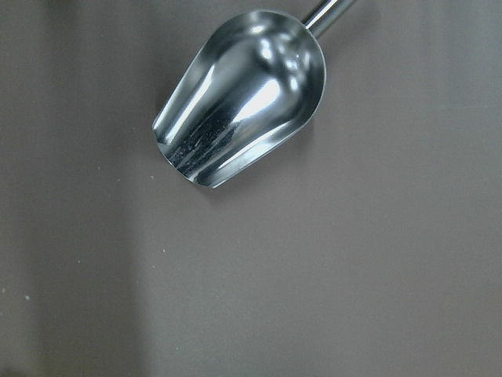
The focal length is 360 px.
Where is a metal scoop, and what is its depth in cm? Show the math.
Position in the image: (249, 89)
Edges: (190, 181), (297, 20)
Span in pixels = √((297 - 190)² + (181 - 20)²) = 193 px
Real span ≈ 15.3 cm
Distance from the camera = focal length · real span / span in pixels = 360 · 15.3 / 193 = 28.5 cm
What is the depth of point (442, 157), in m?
0.334
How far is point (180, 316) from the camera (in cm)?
31.6
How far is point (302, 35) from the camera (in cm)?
28.0
